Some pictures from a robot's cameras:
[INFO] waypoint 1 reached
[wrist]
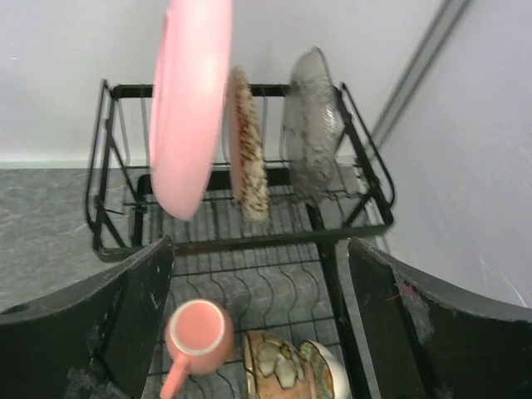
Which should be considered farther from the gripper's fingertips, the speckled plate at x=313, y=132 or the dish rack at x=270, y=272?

the dish rack

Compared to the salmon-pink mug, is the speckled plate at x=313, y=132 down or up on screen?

up

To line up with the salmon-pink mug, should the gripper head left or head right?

left

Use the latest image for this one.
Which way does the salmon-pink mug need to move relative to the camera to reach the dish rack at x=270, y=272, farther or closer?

farther

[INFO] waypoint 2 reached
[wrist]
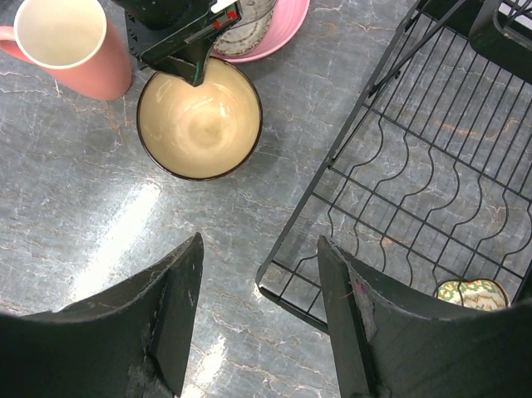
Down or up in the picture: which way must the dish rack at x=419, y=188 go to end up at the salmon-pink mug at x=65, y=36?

up

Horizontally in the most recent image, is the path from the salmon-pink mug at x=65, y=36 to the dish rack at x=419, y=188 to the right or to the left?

right

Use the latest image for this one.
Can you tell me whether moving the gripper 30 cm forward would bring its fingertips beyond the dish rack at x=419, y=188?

yes

